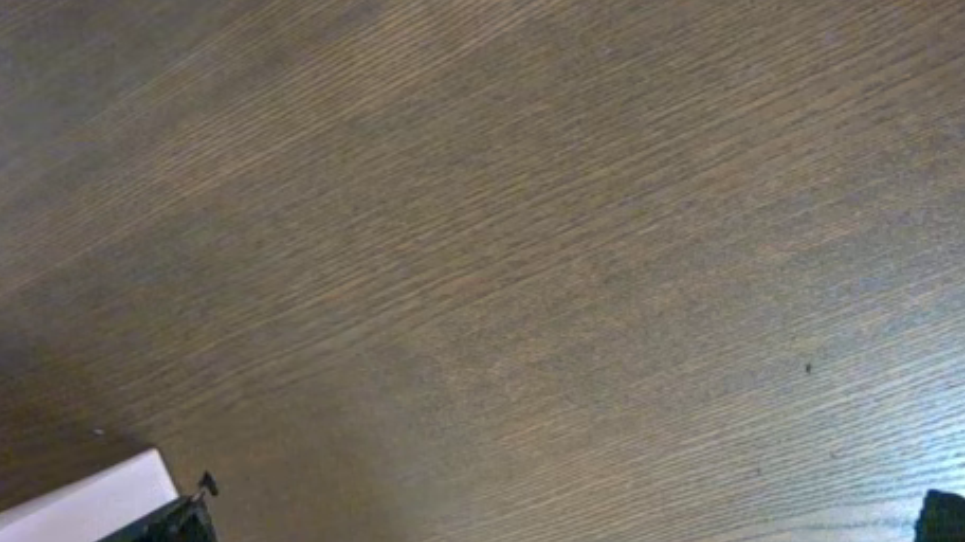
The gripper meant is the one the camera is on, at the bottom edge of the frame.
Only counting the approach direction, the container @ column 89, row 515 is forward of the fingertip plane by 16.5 cm.
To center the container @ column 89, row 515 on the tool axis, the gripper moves 21.1 cm to the left and 15.5 cm down.
